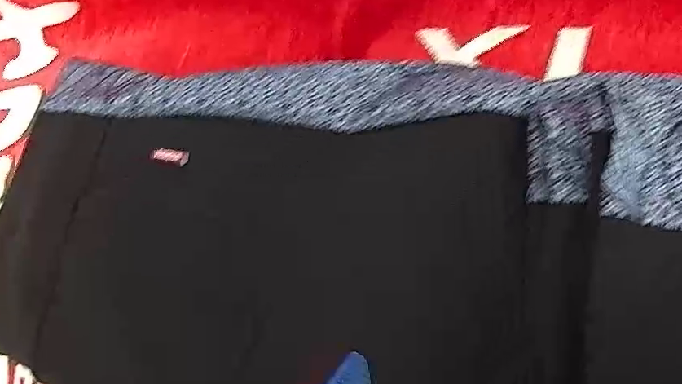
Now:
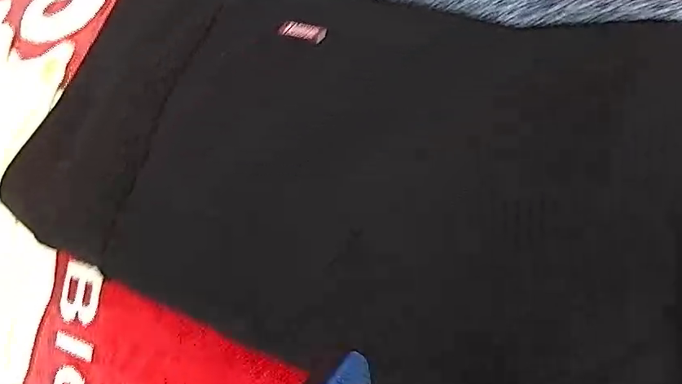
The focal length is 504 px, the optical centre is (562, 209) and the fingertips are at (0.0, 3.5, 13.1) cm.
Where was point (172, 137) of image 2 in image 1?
[80, 255]
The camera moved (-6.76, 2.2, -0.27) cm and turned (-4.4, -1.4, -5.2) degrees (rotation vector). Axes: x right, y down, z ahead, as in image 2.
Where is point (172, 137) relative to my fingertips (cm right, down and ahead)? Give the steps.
Match in image 1: (80, 255)
Lens distortion: too large to triangulate
Estimated depth ≈ 18.4 cm
Right of the camera ≈ -18.5 cm
Down from the camera ≈ -3.4 cm
Offset = (right, down, depth) - fingertips = (-18.5, -3.4, 18.4) - (0.0, 3.5, 13.1) = (-18.5, -6.9, 5.3) cm
Between the fingers? no
